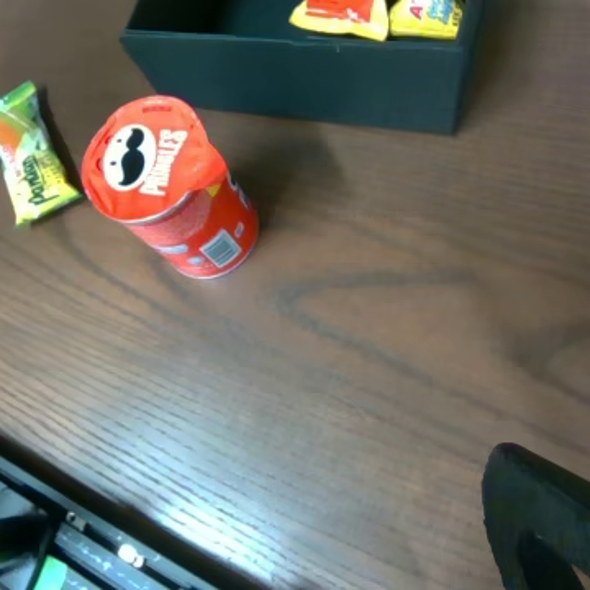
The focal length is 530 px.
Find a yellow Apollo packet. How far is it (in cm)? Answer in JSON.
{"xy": [417, 25], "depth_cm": 32.3}
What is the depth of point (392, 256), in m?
0.314
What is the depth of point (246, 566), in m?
0.294
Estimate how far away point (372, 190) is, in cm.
32.8
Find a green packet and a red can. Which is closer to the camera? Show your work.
Green packet: at (43, 194), depth ~ 39.4 cm
Red can: at (163, 187), depth ~ 26.2 cm
Compare the depths: 26.2 < 39.4
Answer: red can
